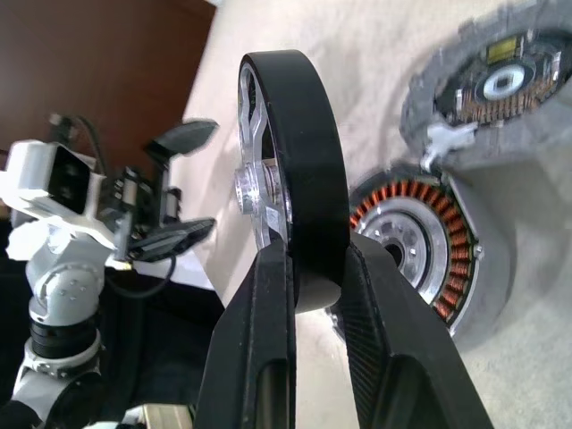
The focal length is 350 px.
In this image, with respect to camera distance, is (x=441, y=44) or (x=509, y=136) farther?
(x=441, y=44)

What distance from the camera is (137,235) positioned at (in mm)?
263

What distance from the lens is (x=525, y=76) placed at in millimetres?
147

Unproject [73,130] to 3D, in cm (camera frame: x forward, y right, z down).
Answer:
(27.7, -16.6, -6.8)

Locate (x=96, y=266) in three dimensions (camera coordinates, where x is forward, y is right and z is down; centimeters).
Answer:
(33.1, -17.6, 4.9)

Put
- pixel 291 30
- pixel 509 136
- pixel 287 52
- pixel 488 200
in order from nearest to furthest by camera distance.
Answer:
pixel 287 52, pixel 509 136, pixel 488 200, pixel 291 30

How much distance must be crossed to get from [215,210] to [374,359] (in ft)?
1.299

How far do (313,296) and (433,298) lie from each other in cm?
8.1

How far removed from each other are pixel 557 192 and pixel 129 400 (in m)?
0.863

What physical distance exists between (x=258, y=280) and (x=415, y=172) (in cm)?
12.6

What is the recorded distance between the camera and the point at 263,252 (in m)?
0.085

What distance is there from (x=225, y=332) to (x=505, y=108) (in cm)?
14.8

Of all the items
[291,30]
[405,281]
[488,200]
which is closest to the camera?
[405,281]

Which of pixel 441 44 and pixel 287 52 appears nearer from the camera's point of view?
pixel 287 52

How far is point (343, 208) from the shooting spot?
84 millimetres

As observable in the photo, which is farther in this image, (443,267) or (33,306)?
(33,306)

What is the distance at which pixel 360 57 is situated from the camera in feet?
0.870

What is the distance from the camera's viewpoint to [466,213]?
13.9cm

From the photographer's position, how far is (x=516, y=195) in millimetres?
152

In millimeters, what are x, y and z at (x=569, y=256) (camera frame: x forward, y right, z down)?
(131, 108, 16)

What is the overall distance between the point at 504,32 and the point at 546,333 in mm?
133

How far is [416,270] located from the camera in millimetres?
158

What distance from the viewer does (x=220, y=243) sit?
410 millimetres
